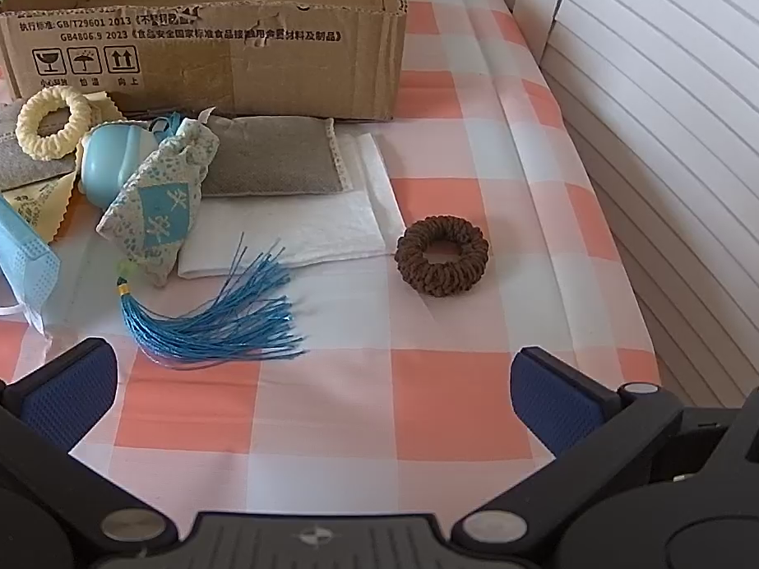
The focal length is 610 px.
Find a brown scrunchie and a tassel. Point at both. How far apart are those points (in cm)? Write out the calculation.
Brown scrunchie: pixel (434, 279), depth: about 27.7 cm
Tassel: pixel (242, 323), depth: about 27.5 cm
Offset across the image: about 9.0 cm
Depth offset = 27.7 - 27.5 = 0.2 cm
Distance = sqrt(offset across the image^2 + depth offset^2) = sqrt(9.0^2 + 0.2^2) = 9.0 cm
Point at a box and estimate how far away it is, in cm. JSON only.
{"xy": [242, 4], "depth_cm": 32.2}
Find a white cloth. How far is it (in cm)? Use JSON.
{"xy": [361, 223], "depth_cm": 31.5}
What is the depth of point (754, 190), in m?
0.335
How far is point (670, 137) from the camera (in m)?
0.399
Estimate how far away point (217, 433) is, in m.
0.232
